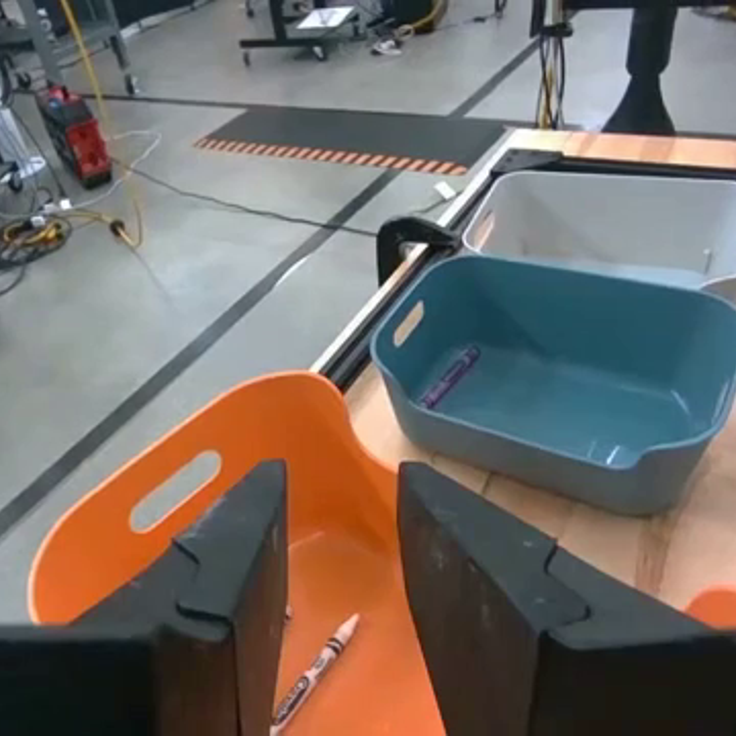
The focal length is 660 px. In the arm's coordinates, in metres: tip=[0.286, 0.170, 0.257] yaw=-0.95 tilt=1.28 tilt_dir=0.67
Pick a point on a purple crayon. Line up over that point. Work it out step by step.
Purple crayon: pixel (446, 377)
Going straight down, the gripper lands: below the picture
Gap right in the picture ≈ 0.069 m
Gap up in the picture ≈ 0.324 m
Picture right, in the arm's axes = (cos(yaw), sin(yaw)) = (cos(-0.95), sin(-0.95)) = (0.582, -0.813)
Picture up, in the arm's axes = (-sin(yaw), cos(yaw)) = (0.813, 0.582)
Move = gap right * picture right + gap up * picture up = 0.069 * (0.582, -0.813) + 0.324 * (0.813, 0.582) = (0.304, 0.132) m
New position = tip + move = (0.286, 0.170) + (0.304, 0.132) = (0.590, 0.302) m
Distance to move = sqrt(0.304^2 + 0.132^2) = 0.331 m
Lined up already (within 0.02 m)? 0.331 >= 0.02, so no
